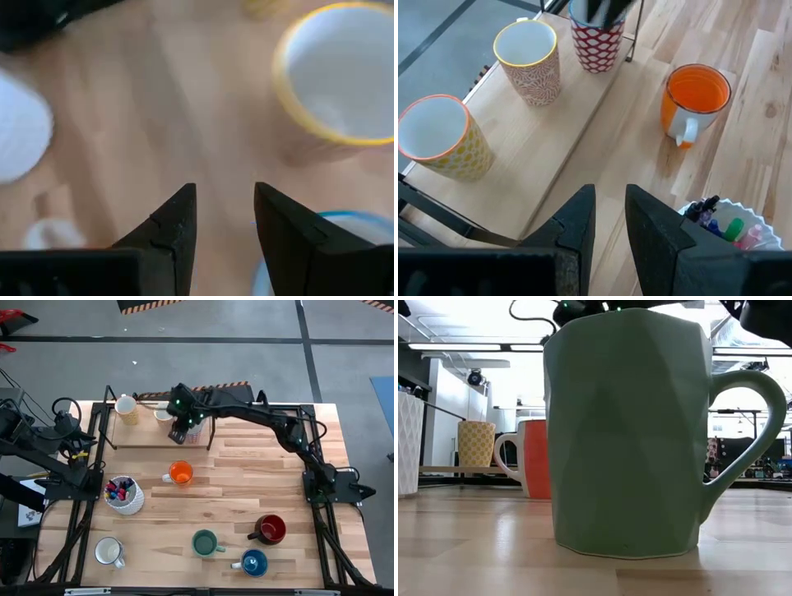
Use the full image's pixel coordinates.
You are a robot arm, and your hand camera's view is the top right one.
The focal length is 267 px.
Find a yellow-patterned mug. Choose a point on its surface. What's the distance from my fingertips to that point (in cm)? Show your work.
Where the fingertips would meet: pixel (614, 196), depth ≈ 11.0 cm
Yellow-patterned mug: pixel (436, 135), depth ≈ 32.0 cm
Ahead = object depth - fingertip depth = 32.0 - 11.0 = 21.0 cm
Right of the fingertips ≈ -19.6 cm
Down from the fingertips ≈ -3.7 cm
Total distance = sqrt(ahead^2 + right^2 + down^2) = sqrt(21.0^2 + (-19.6)^2 + (-3.7)^2) = 29.0 cm
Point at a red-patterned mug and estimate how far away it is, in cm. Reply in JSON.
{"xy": [598, 37], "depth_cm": 37.5}
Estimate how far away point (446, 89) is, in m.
1.608
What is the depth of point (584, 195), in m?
0.093
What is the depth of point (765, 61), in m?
0.517
